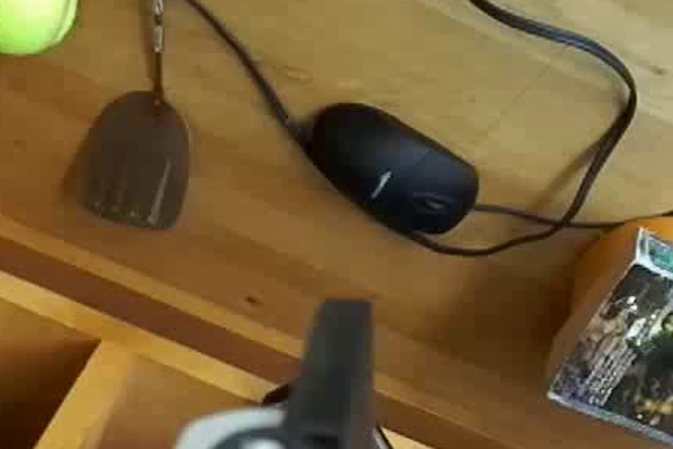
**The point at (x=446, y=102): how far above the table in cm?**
0.0

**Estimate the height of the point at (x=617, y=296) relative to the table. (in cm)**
7.9

